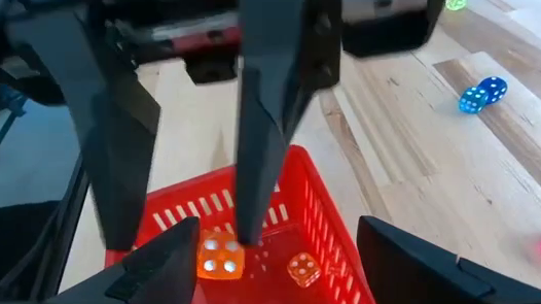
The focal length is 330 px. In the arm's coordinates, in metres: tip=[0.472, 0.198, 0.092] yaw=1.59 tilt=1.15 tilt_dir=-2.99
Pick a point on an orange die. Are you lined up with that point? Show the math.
Orange die: at (303, 269)
Where the gripper would land, going straight down: (285, 227)
Error right in the picture ~ -0.005 m, after correcting for the viewing angle (in raw pixels, the point is right of the landing spot)
Error up in the picture ~ 0.027 m, after correcting for the viewing angle (in raw pixels, the point is below the landing spot)
Picture right, in the arm's axes = (cos(yaw), sin(yaw)) = (cos(1.59), sin(1.59)) = (-0.019, 1.000)
Picture up, in the arm's axes = (-sin(yaw), cos(yaw)) = (-1.000, -0.019)
Move = error right * picture right + error up * picture up = -0.005 * (-0.019, 1.000) + 0.027 * (-1.000, -0.019) = (-0.027, -0.006) m
New position = tip + move = (0.472, 0.198) + (-0.027, -0.006) = (0.445, 0.192) m
Length of the move = sqrt((-0.027)**2 + (-0.006)**2) = 0.028 m
Lined up (within 0.02 m)? 0.028 >= 0.02, so no
